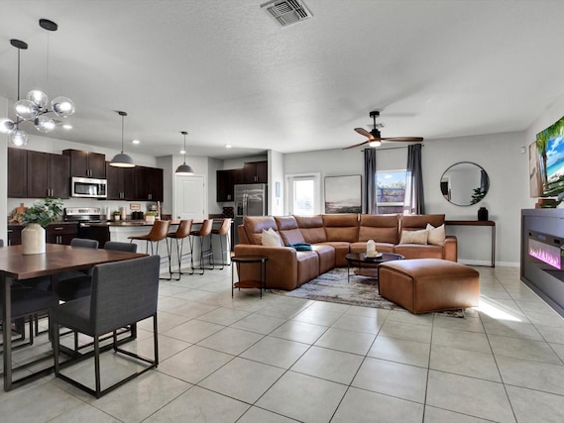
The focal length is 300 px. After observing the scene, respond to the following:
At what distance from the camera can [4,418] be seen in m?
1.73

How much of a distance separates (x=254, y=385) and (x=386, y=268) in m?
2.40

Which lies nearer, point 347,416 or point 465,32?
point 347,416

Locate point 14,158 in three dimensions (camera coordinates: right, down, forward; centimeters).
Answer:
(-485, -95, 560)

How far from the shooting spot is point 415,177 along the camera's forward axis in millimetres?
6605

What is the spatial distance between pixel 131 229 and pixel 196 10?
12.7ft

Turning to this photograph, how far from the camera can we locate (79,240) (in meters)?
3.31

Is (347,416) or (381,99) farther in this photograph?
(381,99)

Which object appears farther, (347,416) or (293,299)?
(293,299)

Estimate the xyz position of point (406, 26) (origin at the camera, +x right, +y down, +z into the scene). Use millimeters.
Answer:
(1023, -1515, 2459)

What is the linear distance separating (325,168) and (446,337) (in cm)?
553

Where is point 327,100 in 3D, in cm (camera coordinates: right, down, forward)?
(64, -154, 420)

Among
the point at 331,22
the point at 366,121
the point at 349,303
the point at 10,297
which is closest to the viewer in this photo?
the point at 10,297

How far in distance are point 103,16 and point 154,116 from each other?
270 cm

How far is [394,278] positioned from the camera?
3.63m

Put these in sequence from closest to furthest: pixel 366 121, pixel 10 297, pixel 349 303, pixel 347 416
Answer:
pixel 347 416 → pixel 10 297 → pixel 349 303 → pixel 366 121

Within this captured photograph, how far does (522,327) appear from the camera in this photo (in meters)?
2.91

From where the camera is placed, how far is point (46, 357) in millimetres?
2460

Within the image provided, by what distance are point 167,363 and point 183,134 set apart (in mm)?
4805

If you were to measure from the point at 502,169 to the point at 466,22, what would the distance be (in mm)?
4665

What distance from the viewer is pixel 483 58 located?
3.01 meters

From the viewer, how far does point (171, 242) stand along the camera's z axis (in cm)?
568

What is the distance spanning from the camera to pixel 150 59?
3.07 meters
